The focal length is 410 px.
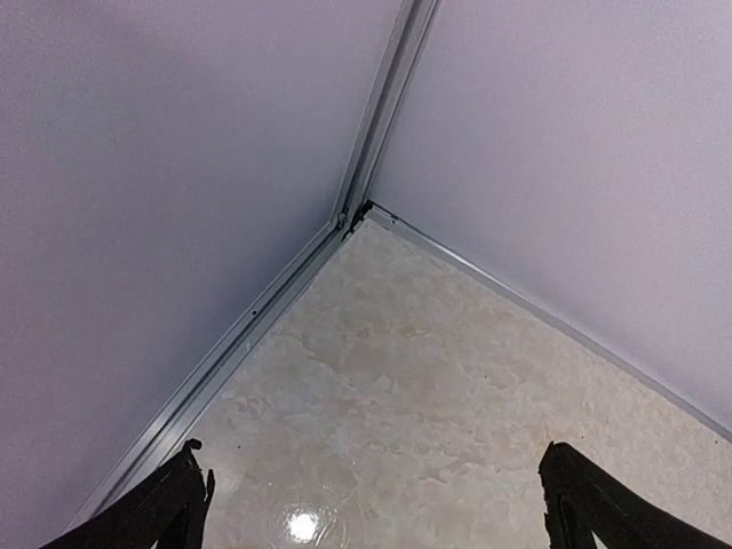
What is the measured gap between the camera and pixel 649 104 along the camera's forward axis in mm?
303

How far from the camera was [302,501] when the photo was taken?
0.280 metres

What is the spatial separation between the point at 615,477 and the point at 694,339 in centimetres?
22.9

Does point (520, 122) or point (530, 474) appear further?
point (520, 122)

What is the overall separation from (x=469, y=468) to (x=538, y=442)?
90mm

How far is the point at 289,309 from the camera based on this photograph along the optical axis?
391mm

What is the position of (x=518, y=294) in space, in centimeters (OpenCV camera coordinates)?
(19.8, 2.5, 50.3)

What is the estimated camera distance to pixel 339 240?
1.559 feet

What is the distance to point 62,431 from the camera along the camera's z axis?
0.604ft

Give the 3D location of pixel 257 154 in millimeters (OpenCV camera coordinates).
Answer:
(-75, -82, 262)

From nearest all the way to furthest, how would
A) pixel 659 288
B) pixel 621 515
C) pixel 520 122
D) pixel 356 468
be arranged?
pixel 621 515
pixel 356 468
pixel 520 122
pixel 659 288

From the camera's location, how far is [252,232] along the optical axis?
0.319m

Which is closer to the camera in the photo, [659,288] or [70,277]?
[70,277]

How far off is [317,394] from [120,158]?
25.6 centimetres

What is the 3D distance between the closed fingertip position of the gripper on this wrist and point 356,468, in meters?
0.242

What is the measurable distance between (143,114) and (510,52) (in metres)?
0.340

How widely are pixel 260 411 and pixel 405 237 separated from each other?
0.290 metres

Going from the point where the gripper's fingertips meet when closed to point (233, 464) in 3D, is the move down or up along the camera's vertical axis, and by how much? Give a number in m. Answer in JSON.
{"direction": "down", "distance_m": 0.099}

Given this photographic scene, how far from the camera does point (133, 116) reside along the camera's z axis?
14.4 centimetres

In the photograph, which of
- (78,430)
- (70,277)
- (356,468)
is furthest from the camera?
(356,468)

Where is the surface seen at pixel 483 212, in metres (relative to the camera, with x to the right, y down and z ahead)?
(0.141, -0.076, 0.473)

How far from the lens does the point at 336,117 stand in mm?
349

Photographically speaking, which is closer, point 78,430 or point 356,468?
point 78,430

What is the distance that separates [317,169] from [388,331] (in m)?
0.175

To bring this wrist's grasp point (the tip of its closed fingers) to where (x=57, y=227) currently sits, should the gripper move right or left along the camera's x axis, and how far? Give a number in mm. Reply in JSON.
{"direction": "left", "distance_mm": 131}

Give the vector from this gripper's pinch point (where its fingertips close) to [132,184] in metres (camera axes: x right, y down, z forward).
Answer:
(-0.113, -0.094, 0.072)

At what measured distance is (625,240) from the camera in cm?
40.4
